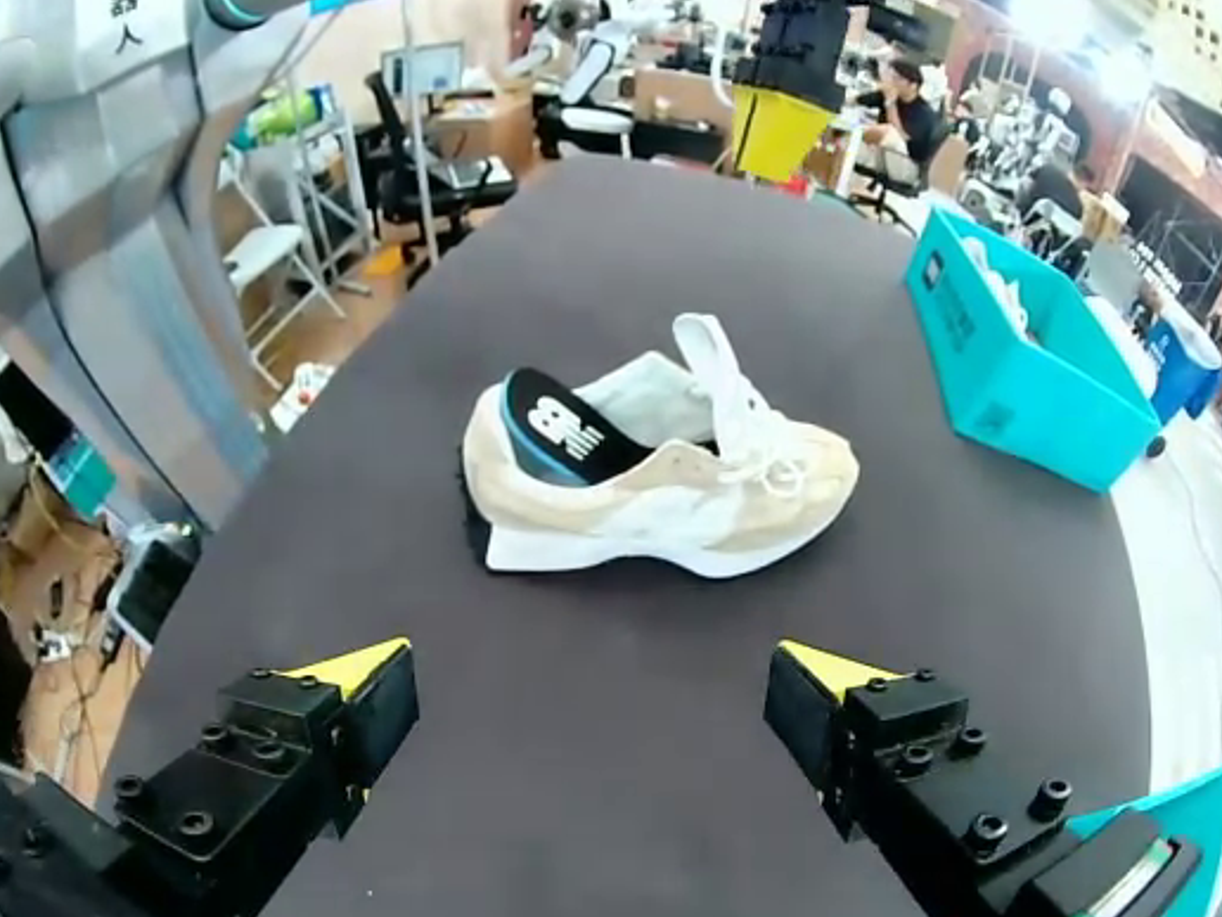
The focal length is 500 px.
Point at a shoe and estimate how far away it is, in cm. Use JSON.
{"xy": [657, 467], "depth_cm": 27.0}
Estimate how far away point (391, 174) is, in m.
1.499
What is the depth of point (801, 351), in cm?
50.4
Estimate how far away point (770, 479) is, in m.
0.301
